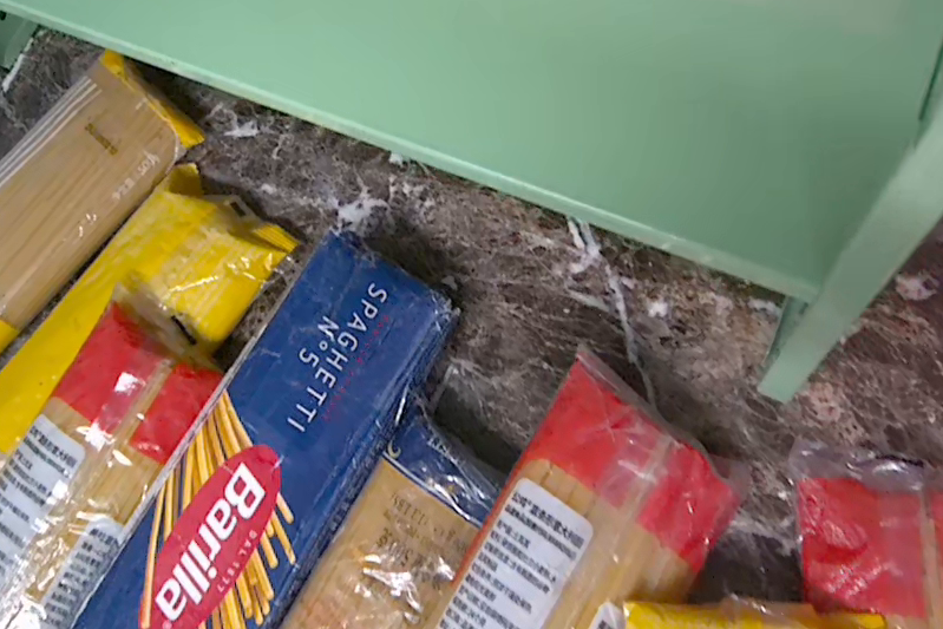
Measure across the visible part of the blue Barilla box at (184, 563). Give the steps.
Real span: about 7.2 cm
Endpoints: (132, 531), (280, 621)
Span in pixels = sqrt((280 - 132)^2 + (621 - 531)^2) = 173 px
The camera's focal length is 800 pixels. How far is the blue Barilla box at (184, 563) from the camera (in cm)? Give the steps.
Distance = focal length * real span / span in pixels = 800 * 7.2 / 173 = 33.3 cm
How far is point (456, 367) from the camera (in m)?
0.385
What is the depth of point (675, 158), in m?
0.257
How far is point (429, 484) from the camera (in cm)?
33.9
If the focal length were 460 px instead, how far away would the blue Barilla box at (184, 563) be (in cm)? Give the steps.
Distance = focal length * real span / span in pixels = 460 * 7.2 / 173 = 19.1 cm
